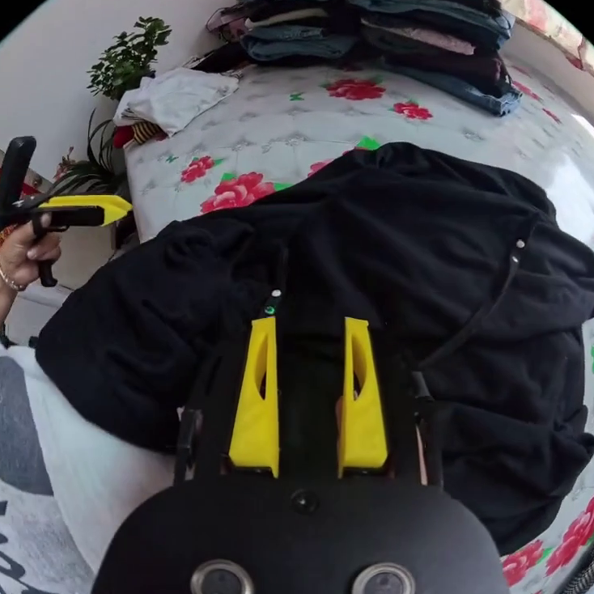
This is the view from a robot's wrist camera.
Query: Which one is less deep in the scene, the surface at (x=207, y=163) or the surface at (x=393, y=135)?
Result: The surface at (x=393, y=135)
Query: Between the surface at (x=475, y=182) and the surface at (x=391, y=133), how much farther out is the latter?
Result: 3.2 in
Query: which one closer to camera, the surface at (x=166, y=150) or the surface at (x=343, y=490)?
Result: The surface at (x=343, y=490)
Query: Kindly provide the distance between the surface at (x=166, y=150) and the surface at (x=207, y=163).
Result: 7.6 in
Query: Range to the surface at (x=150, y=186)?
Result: 15.0 in
